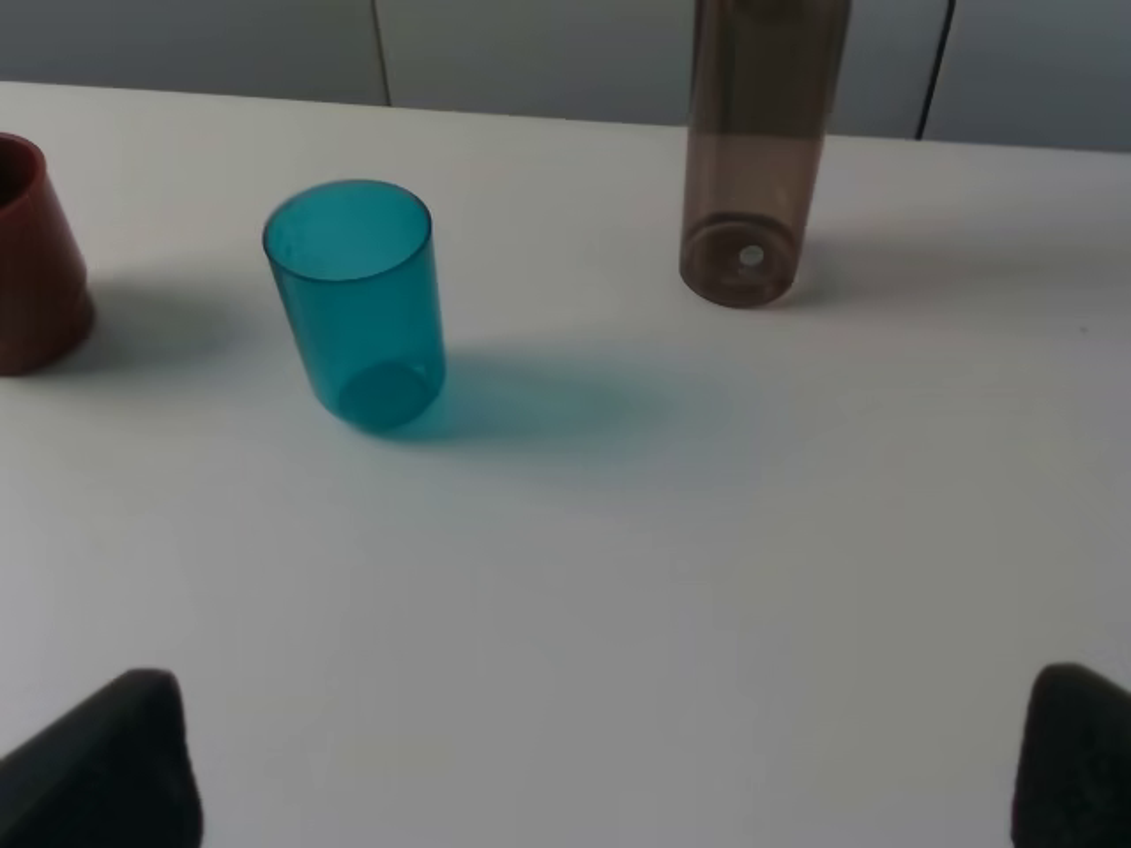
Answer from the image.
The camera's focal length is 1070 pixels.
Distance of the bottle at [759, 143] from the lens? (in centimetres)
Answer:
49.6 cm
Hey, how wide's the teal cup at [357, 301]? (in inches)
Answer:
2.5 in
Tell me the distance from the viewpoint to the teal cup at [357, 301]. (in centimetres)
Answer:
44.5 cm
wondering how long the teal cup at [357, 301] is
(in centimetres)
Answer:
11.4 cm
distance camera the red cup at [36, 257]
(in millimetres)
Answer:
499 mm
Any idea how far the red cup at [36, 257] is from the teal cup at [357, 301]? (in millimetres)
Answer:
168 mm
